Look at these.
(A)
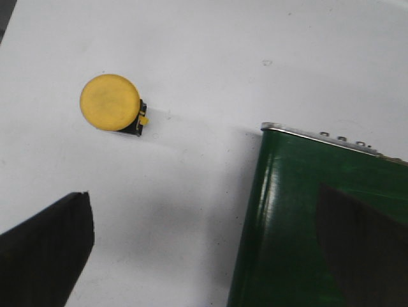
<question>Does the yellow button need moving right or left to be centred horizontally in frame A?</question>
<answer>right</answer>
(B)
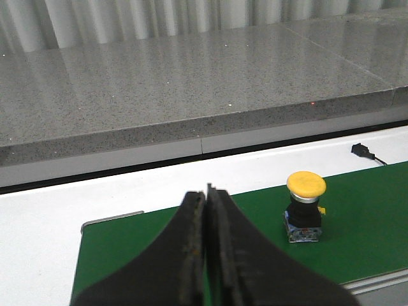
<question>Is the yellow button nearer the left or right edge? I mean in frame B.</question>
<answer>right</answer>
